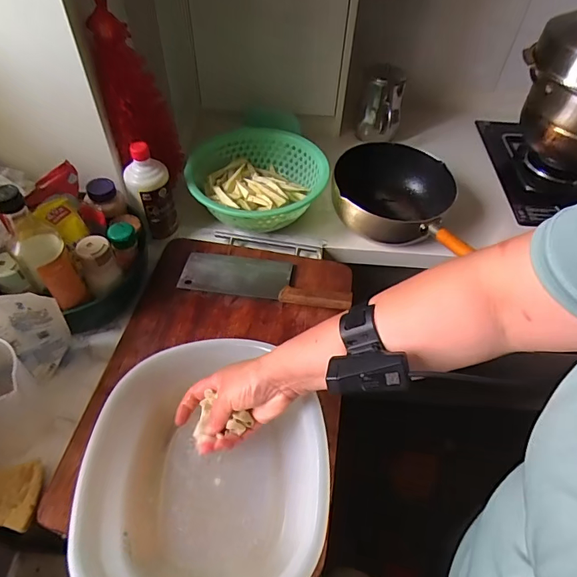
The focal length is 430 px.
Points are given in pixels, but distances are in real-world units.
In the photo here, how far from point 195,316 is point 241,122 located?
63.2 cm

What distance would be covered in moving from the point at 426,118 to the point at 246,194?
33.05 inches

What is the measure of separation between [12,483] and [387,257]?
69.6 centimetres

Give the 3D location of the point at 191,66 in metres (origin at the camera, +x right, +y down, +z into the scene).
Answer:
(-0.218, -0.502, 0.971)

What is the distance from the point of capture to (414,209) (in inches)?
37.00

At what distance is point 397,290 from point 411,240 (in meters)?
0.446

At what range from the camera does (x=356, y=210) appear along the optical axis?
0.794 m

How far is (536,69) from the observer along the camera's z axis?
921 millimetres

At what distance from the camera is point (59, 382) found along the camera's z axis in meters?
0.641

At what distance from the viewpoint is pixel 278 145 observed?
3.070 feet

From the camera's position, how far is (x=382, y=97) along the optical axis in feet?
3.188

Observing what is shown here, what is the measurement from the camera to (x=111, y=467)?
1.664ft

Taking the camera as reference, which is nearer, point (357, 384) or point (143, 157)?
point (357, 384)

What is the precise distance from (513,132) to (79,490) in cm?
122.6

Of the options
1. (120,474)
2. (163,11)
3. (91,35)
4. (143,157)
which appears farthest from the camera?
(163,11)

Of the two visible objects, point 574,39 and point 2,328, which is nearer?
point 2,328

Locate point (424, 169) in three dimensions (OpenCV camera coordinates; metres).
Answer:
(0.287, -0.250, 0.907)

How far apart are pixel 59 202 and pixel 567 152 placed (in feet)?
3.256

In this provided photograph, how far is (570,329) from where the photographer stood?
0.315 metres

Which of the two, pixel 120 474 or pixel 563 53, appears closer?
pixel 120 474

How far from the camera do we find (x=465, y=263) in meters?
0.369

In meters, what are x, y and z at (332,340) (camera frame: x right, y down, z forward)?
(0.043, 0.050, 0.416)

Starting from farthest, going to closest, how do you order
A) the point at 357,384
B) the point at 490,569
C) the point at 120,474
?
the point at 120,474 → the point at 357,384 → the point at 490,569
